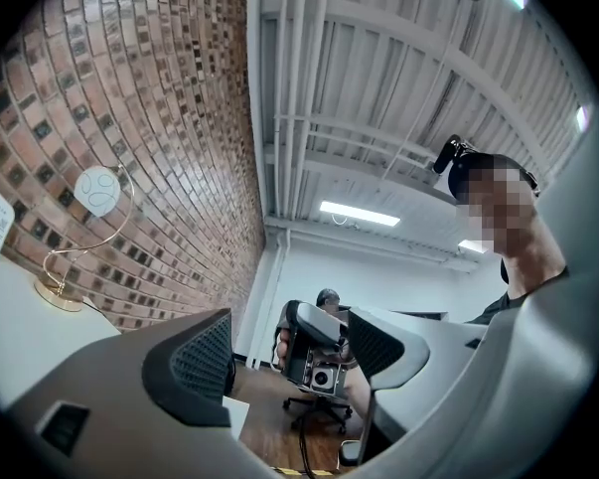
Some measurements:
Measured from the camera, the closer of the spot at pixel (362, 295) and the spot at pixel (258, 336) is the spot at pixel (258, 336).
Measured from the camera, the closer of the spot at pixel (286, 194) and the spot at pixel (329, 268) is the spot at pixel (286, 194).
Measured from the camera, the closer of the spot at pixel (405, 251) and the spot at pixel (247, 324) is the spot at pixel (247, 324).
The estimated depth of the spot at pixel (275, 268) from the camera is 2.79 metres.
